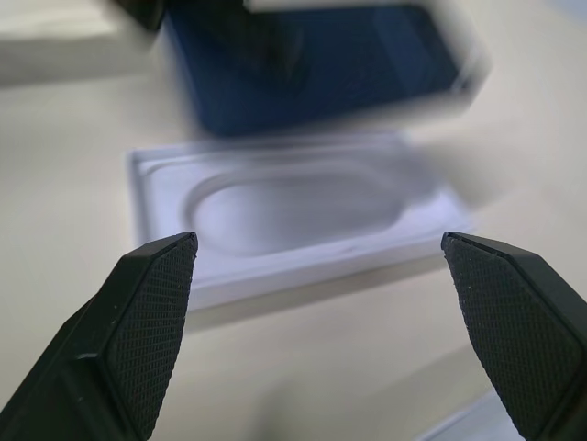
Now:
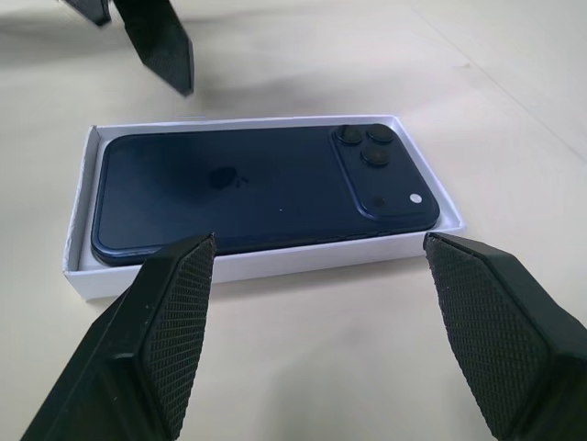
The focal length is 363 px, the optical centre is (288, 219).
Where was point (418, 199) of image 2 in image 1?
moved
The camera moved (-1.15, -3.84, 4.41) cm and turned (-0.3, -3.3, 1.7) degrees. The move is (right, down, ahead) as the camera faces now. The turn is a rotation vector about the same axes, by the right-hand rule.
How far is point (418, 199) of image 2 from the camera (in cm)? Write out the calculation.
In image 1: it moved, so can't triangulate
Depth ~ 17.4 cm
